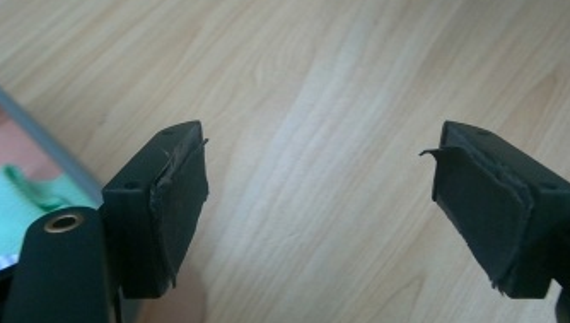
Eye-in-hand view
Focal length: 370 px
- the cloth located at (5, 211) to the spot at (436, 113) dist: 10 inches
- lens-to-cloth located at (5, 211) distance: 8 inches
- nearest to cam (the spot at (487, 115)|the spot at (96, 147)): the spot at (487, 115)
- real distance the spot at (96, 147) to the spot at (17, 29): 7 inches
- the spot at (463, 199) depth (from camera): 4 inches
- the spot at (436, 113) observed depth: 8 inches
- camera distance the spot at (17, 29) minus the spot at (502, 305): 7 inches
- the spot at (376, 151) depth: 8 inches
